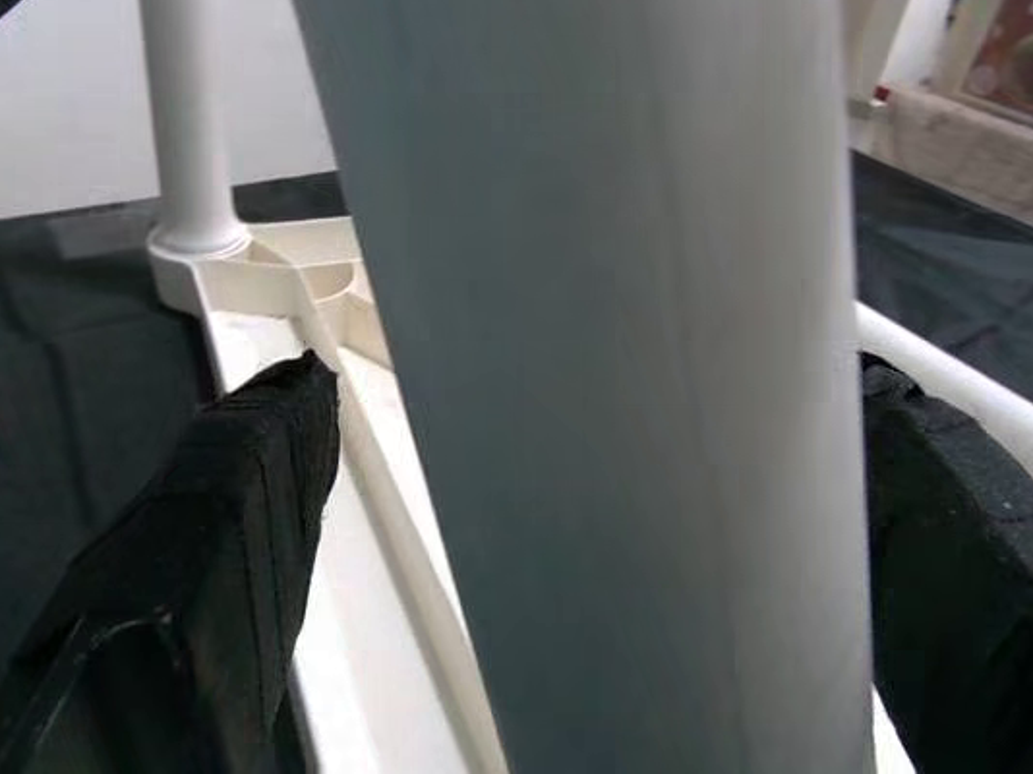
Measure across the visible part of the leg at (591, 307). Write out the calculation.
Actual size ≈ 3.7 cm
Opposite edges: (383, 318), (853, 295)
Size in pixels = √((853 - 383)² + (318 - 295)²) = 471 px
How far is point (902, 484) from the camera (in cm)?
7.5
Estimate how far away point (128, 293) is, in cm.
44.1
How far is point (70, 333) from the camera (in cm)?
40.4
